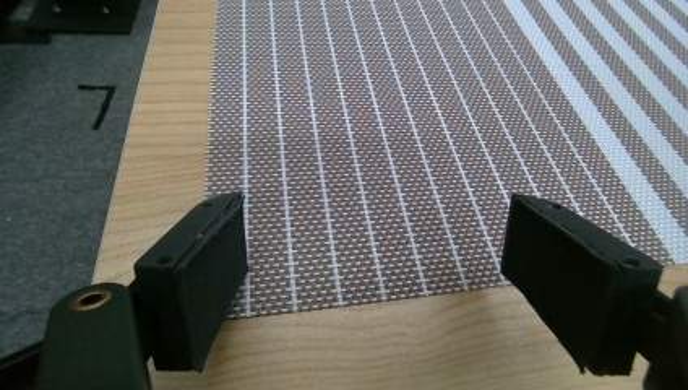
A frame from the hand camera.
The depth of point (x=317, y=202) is 11.7cm.
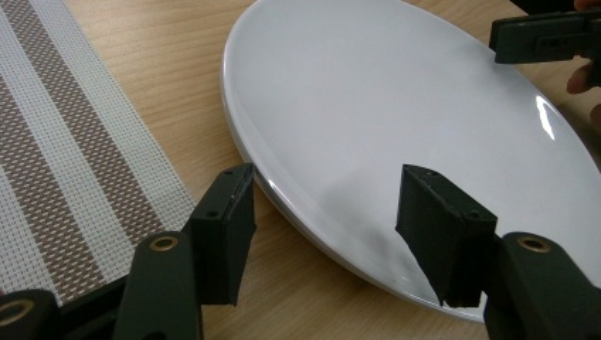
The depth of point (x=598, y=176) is 17.3cm.
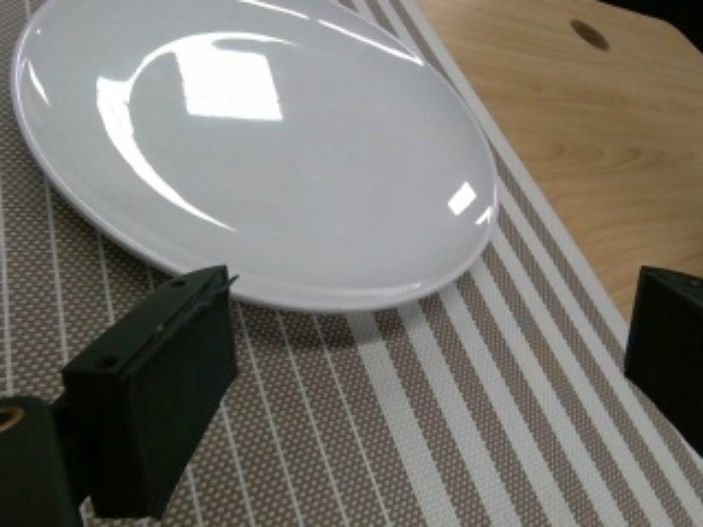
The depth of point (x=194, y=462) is 13.7cm.
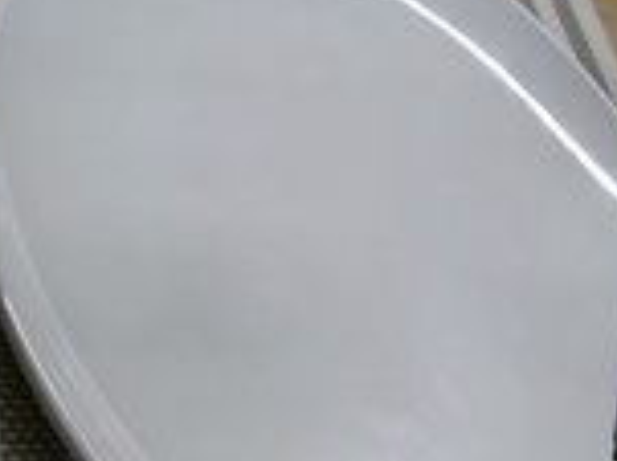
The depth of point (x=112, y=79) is 18.2cm.
